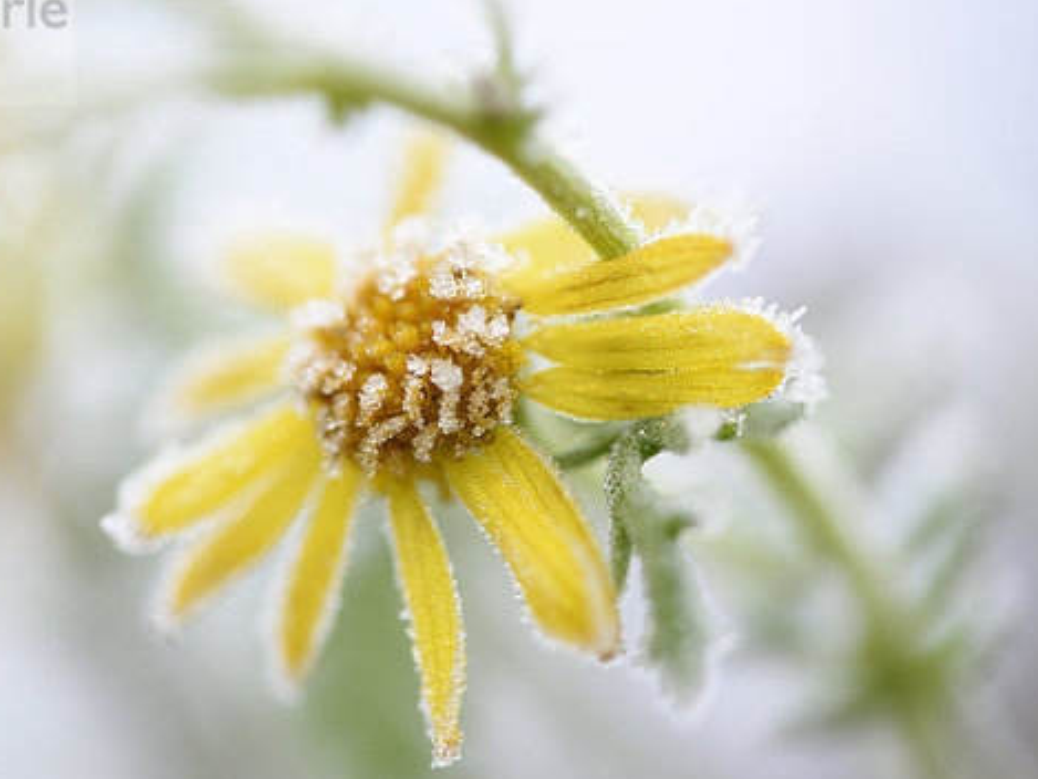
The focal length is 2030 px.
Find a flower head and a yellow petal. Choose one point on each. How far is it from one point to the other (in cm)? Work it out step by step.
Flower head: pixel (439, 421), depth ≈ 6.6 cm
Yellow petal: pixel (430, 616), depth ≈ 6.6 cm
Difference in the image plane ≈ 0.6 cm
Depth difference = 6.6 − 6.6 = 0.0 cm
Total distance = √(difference in the image plane² + depth difference²) = √(0.6² + 0.0²) = 0.6 cm
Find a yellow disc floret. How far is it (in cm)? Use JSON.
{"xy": [410, 359], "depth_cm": 6.7}
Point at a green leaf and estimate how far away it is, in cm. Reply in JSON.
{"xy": [658, 556], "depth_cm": 6.2}
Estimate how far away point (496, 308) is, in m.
0.067
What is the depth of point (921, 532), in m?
0.091
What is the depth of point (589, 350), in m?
0.065
